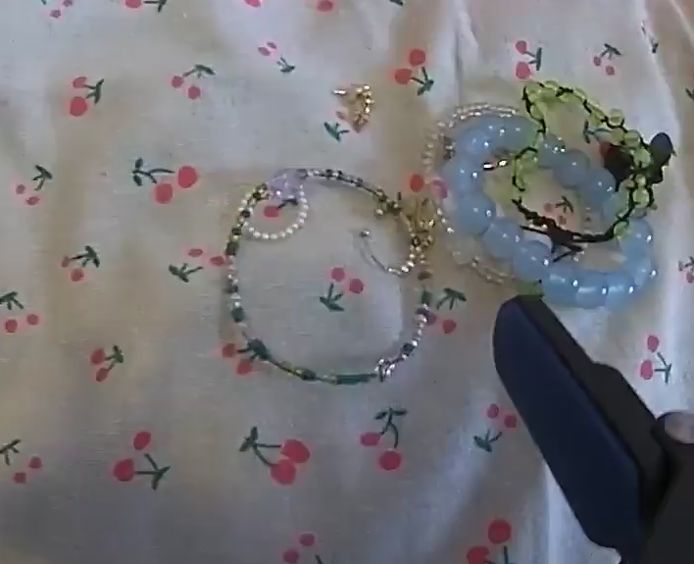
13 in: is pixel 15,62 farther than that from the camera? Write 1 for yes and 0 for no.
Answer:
0
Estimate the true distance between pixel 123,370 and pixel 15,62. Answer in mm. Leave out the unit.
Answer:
105
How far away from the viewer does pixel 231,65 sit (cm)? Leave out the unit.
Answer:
17.6
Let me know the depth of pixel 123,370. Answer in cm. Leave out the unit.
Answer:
15.1
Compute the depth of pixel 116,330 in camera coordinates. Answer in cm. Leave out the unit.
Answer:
15.3
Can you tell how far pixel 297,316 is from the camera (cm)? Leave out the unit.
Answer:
16.3
